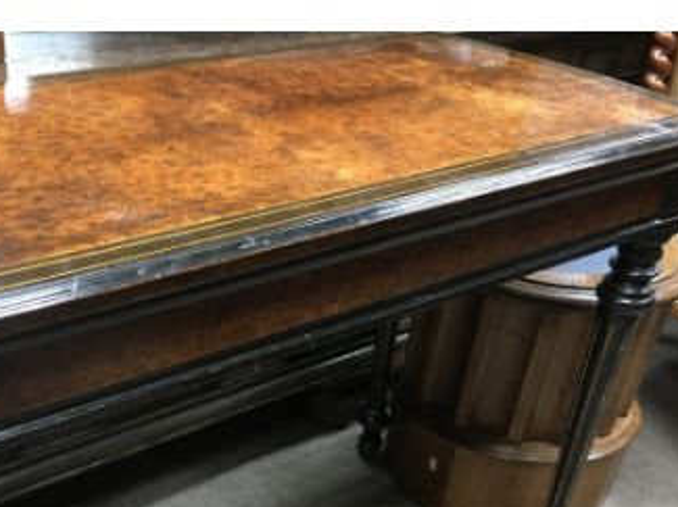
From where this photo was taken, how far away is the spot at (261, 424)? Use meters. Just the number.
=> 2.106
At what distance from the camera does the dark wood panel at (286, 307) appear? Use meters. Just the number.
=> 1.160
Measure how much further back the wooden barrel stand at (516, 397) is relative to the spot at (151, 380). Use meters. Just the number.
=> 0.598
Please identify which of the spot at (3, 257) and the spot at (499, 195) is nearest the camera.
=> spot at (3, 257)
